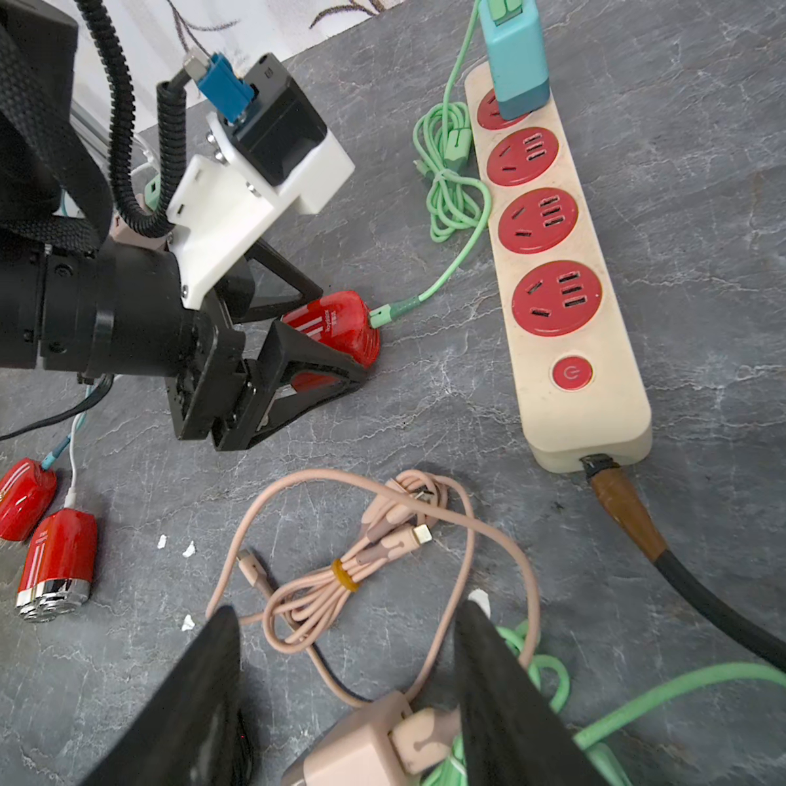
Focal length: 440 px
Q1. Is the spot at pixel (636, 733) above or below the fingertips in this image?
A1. below

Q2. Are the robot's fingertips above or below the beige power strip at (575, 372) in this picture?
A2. below

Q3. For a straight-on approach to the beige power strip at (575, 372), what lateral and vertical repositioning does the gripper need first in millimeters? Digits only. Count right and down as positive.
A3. 97, -9

